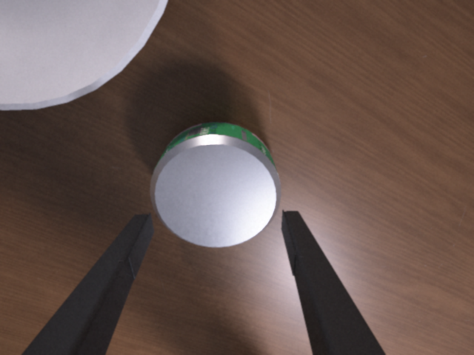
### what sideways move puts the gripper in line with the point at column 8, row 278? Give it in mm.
196mm to the left.

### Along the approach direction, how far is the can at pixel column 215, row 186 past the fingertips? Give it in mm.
About 43mm.

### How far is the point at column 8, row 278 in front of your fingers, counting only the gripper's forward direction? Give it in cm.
About 7.7cm.

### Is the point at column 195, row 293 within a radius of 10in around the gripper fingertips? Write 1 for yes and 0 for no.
1

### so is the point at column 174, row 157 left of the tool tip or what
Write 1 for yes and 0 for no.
1

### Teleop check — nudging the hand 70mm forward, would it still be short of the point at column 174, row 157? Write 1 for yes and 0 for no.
0

